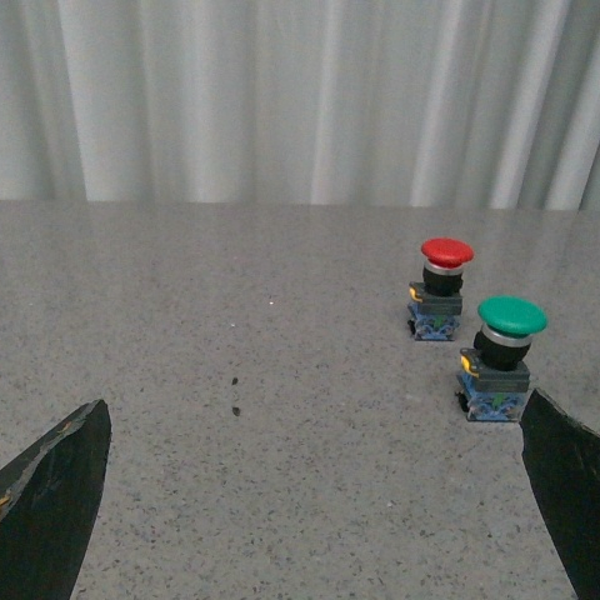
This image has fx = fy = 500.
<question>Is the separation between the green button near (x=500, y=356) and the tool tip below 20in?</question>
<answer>yes</answer>
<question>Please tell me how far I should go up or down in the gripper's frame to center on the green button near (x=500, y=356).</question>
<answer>down by 4.2in</answer>
